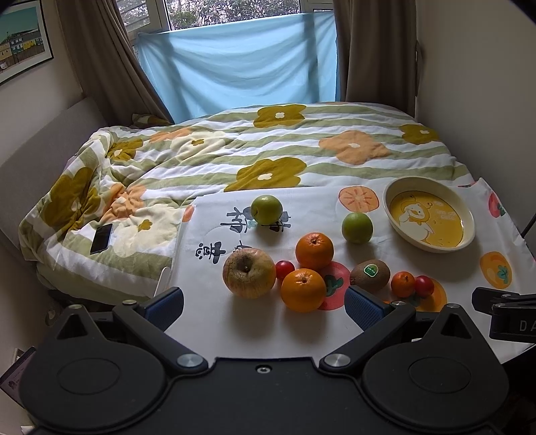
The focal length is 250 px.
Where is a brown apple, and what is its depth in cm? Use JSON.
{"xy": [249, 272], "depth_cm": 32.7}
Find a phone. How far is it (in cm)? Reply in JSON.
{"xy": [101, 237], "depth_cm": 77.3}
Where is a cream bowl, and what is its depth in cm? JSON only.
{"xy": [469, 213], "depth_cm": 36.4}
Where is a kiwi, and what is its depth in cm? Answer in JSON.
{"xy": [370, 276], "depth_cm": 31.6}
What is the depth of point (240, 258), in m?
0.34
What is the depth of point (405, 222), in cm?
40.8
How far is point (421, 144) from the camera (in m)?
0.90
